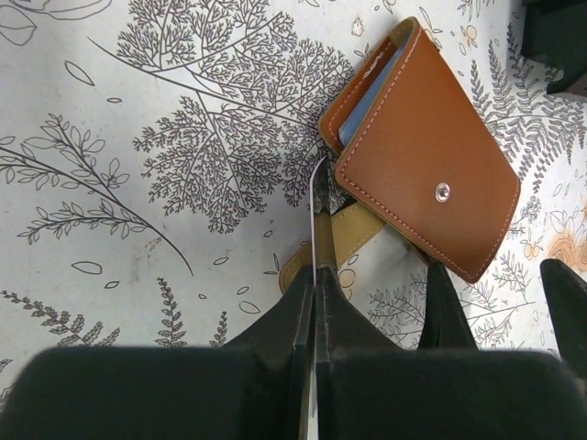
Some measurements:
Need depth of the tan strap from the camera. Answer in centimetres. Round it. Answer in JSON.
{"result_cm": 17}
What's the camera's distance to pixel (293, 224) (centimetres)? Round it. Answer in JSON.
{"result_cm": 16}
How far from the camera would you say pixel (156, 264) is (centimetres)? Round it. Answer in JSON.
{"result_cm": 14}
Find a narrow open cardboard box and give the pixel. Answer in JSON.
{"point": null}
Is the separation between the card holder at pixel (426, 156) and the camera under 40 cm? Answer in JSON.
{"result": true}
